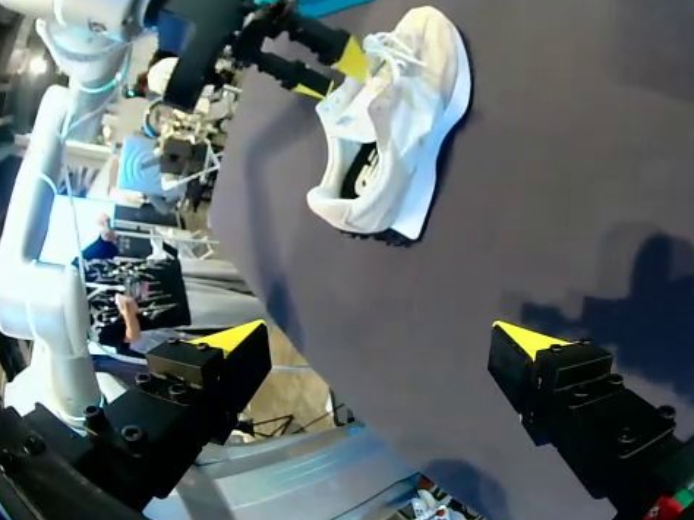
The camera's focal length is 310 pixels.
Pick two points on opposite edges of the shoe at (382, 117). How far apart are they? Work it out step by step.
True span ≈ 13.0 cm
Edge pixels: (327, 96), (443, 140)
Apparent span = √((443 - 327)² + (140 - 96)²) = 124 px
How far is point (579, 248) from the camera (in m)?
0.228
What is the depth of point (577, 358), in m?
0.064
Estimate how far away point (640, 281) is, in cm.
18.4
